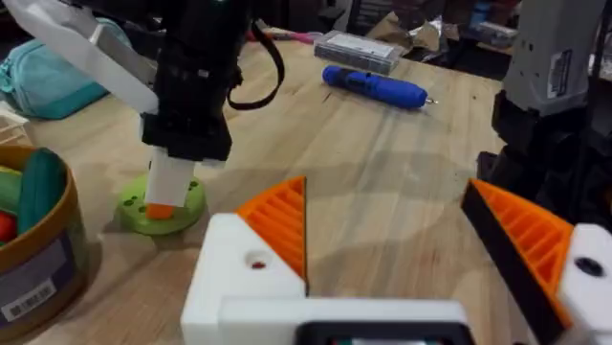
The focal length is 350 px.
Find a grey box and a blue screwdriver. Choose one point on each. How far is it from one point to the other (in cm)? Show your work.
Grey box: at (359, 50), depth ≈ 79.8 cm
Blue screwdriver: at (375, 87), depth ≈ 65.9 cm
Offset across the image ≈ 12.1 cm
Depth offset = 79.8 - 65.9 = 13.9 cm
Distance = √(offset across the image² + depth offset²) = √(12.1² + 13.9²) = 18.4 cm
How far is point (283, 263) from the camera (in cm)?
13.2
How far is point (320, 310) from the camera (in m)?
0.10
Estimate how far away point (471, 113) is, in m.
0.67
